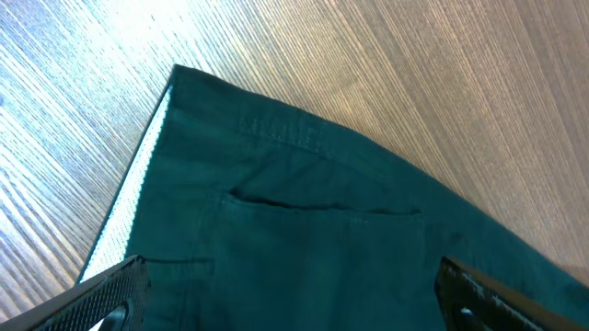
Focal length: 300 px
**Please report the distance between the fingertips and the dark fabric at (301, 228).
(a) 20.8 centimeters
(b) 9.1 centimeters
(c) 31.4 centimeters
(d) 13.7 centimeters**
d

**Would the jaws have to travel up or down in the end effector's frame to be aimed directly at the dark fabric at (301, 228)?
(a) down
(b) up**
a

